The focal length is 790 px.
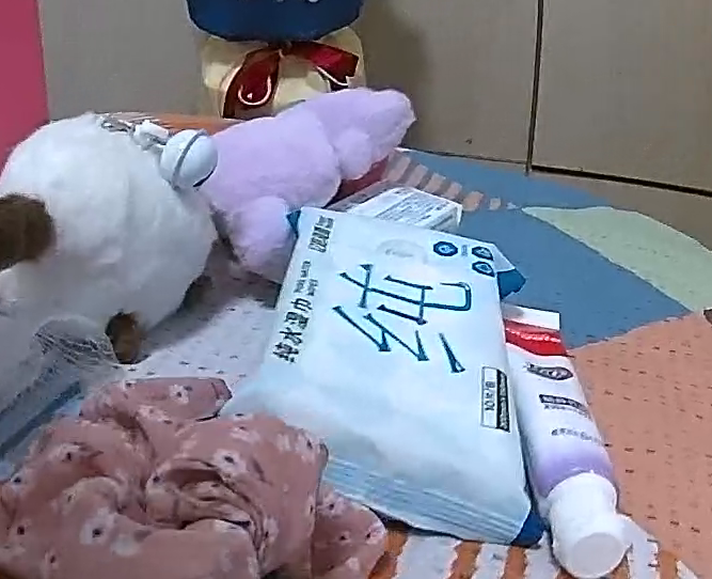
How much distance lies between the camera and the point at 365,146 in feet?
1.038

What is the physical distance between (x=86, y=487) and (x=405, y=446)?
0.318 feet

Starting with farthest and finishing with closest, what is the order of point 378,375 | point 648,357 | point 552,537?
1. point 648,357
2. point 378,375
3. point 552,537

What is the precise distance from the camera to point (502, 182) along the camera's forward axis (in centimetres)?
47.4

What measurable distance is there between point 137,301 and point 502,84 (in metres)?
0.880

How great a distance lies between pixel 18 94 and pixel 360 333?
0.283 meters

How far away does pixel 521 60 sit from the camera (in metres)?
1.014

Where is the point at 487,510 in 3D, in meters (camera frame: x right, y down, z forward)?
(0.032, 0.050, 0.179)

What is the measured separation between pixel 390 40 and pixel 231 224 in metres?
0.803

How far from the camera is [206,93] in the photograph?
0.881 metres

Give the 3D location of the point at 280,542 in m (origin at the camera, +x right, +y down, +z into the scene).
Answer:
(-0.011, 0.037, 0.113)

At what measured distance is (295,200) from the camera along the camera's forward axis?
0.975ft

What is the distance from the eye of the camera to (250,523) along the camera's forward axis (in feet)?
0.352

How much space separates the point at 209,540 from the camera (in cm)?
9.5

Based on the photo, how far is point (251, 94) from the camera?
84.7cm

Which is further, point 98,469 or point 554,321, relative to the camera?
point 554,321

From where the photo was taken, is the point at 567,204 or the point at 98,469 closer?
the point at 98,469

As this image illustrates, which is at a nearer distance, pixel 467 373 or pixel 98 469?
pixel 98 469

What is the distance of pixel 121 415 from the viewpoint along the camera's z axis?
0.121 metres

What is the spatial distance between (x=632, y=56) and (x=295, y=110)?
0.807 m

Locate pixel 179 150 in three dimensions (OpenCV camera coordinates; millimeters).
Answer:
(-54, -44, 243)

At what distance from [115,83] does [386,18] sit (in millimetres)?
396

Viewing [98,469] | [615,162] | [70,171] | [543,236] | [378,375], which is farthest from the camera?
[615,162]
